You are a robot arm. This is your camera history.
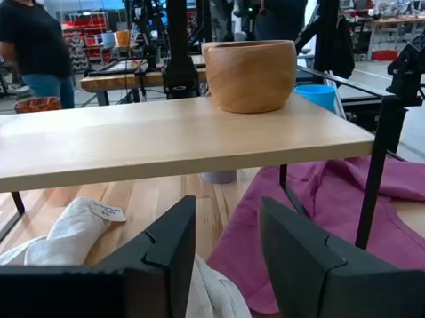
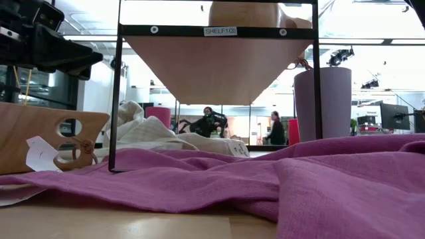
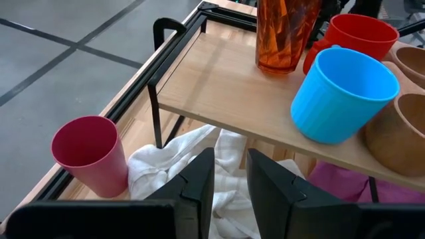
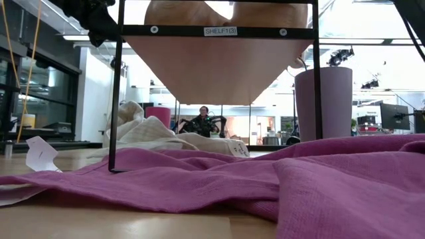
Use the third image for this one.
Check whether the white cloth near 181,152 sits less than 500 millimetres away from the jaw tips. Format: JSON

{"estimate": true}

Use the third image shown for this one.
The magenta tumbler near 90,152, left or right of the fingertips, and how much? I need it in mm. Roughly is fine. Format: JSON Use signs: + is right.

{"right_mm": -194}

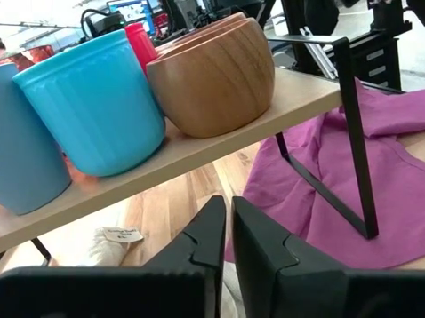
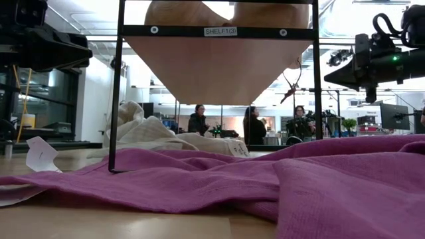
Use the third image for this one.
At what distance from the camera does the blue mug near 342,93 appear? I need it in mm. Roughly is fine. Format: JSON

{"estimate_mm": 206}

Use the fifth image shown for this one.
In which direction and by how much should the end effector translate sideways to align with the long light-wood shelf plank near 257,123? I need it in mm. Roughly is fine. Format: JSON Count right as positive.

{"right_mm": 26}

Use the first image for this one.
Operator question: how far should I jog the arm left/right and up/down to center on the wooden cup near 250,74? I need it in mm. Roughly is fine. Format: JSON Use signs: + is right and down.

{"right_mm": 31, "down_mm": -39}

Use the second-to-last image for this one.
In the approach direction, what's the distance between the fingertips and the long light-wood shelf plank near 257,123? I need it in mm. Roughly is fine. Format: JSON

{"estimate_mm": 103}

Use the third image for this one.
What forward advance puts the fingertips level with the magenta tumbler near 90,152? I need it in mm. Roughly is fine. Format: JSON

{"estimate_mm": 185}

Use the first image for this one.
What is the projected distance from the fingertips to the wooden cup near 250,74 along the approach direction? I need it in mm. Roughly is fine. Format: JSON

{"estimate_mm": 185}

